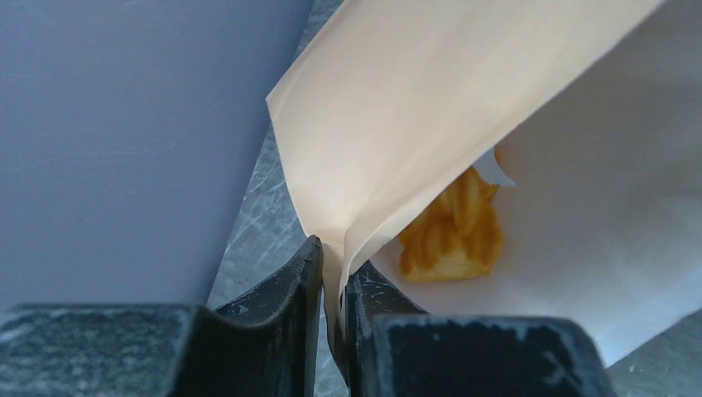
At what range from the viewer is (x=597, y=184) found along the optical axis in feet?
0.858

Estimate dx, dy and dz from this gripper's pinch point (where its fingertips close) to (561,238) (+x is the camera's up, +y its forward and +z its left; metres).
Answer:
(-0.011, 0.120, -0.167)

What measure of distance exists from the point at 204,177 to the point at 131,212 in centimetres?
8.6

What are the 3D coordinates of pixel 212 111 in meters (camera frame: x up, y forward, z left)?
(0.100, 0.399, 0.154)

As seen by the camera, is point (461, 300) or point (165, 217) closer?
point (461, 300)

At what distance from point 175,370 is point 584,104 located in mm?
308

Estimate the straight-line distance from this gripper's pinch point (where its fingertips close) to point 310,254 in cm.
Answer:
3.7

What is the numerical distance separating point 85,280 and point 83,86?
7.50 inches

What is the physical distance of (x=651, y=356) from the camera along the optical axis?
24.9 cm

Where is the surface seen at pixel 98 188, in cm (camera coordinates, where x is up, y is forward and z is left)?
(1.2, 33.2, 23.6)

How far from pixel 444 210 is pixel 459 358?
241 millimetres

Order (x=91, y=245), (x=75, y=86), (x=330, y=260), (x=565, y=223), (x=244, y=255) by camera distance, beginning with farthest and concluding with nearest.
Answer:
(x=244, y=255)
(x=91, y=245)
(x=75, y=86)
(x=565, y=223)
(x=330, y=260)

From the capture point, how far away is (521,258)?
27.9 centimetres

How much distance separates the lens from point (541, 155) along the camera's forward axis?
27.4 cm

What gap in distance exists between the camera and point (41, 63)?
0.880 ft

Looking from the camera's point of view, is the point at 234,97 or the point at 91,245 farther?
the point at 234,97

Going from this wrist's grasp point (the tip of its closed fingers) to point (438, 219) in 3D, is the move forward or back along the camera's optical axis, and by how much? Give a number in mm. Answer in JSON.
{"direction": "forward", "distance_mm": 116}

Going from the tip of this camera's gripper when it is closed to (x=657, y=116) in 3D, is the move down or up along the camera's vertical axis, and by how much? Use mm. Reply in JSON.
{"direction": "up", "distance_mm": 75}

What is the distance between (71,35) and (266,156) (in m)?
0.215

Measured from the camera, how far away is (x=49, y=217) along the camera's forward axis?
0.309m

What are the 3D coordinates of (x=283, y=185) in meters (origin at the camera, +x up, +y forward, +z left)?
(0.018, 0.426, 0.079)

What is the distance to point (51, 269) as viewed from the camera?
0.325 metres

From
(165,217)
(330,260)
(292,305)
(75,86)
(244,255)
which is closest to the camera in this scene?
(292,305)

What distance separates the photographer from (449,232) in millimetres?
263

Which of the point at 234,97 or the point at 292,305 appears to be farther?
the point at 234,97

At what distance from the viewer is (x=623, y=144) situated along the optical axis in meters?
0.253

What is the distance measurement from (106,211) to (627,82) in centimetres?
45.3
